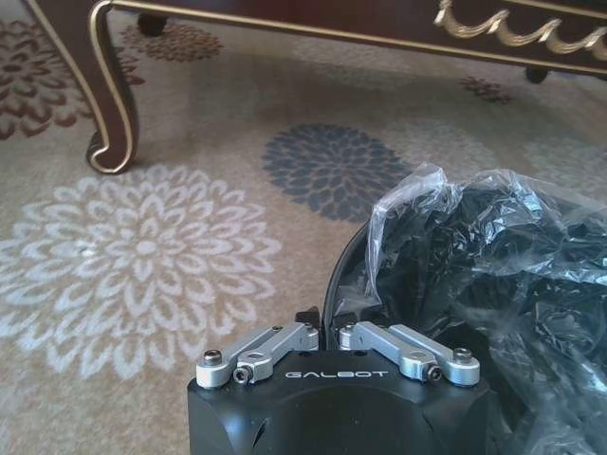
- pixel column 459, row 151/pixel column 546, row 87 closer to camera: Pixel column 459, row 151.
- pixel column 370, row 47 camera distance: 1.49 m.
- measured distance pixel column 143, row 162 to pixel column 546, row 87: 1.64 m.
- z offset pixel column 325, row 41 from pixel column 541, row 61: 0.73 m.
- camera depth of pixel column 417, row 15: 0.61 m.
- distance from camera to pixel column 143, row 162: 0.77 m.
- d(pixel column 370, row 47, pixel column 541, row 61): 0.90 m.
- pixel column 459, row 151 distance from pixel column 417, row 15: 0.53 m.
